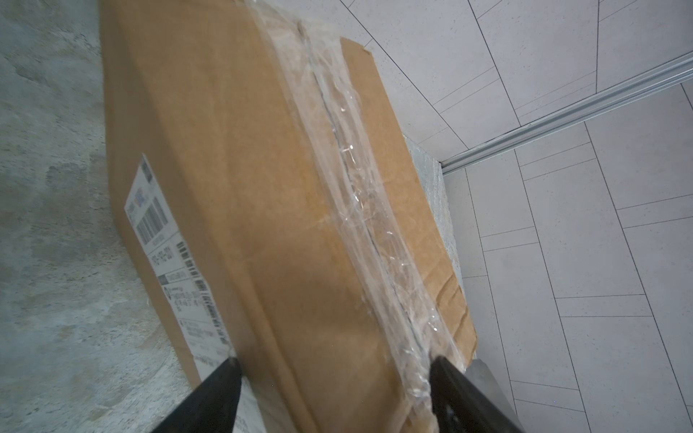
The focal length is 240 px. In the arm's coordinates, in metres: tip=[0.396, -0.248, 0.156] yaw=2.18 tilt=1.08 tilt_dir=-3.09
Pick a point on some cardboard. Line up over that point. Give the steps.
Cardboard: at (198, 110)
Where the gripper would land: (332, 371)
Error right in the picture ≈ -0.063 m
Error up in the picture ≈ 0.076 m
Picture right, in the arm's axes = (cos(yaw), sin(yaw)) = (cos(2.18), sin(2.18)) = (-0.572, 0.820)
Picture up, in the arm's axes = (-sin(yaw), cos(yaw)) = (-0.820, -0.572)
Move = error right × picture right + error up × picture up = -0.063 × (-0.572, 0.820) + 0.076 × (-0.820, -0.572) = (-0.026, -0.095) m
Goal = tip + move = (0.396, -0.248) + (-0.026, -0.095) = (0.370, -0.343) m
Length of the move = √((-0.026)² + (-0.095)²) = 0.098 m
Lined up before the move (within 0.02 m)? 0.098 ≥ 0.02, so no
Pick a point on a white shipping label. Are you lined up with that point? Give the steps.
White shipping label: at (181, 280)
Where the gripper would land: (332, 371)
Error right in the picture ≈ -0.047 m
Error up in the picture ≈ 0.034 m
Picture right, in the arm's axes = (cos(yaw), sin(yaw)) = (cos(2.18), sin(2.18)) = (-0.572, 0.820)
Picture up, in the arm's axes = (-sin(yaw), cos(yaw)) = (-0.820, -0.572)
Move = error right × picture right + error up × picture up = -0.047 × (-0.572, 0.820) + 0.034 × (-0.820, -0.572) = (-0.001, -0.058) m
Goal = tip + move = (0.396, -0.248) + (-0.001, -0.058) = (0.395, -0.306) m
Length of the move = √((-0.001)² + (-0.058)²) = 0.058 m
Lined up (within 0.02 m)? 0.058 ≥ 0.02, so no
